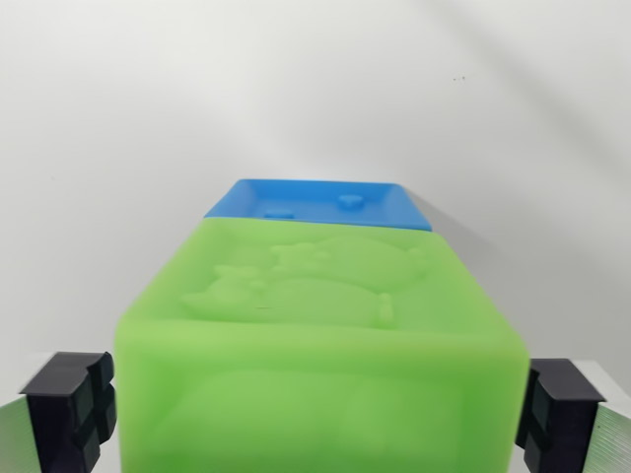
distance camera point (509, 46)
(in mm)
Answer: 153 millimeters
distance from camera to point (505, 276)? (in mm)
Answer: 174 millimeters
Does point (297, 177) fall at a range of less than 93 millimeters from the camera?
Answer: no
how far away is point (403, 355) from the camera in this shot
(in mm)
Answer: 68 millimeters
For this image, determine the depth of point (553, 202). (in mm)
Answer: 167 millimeters
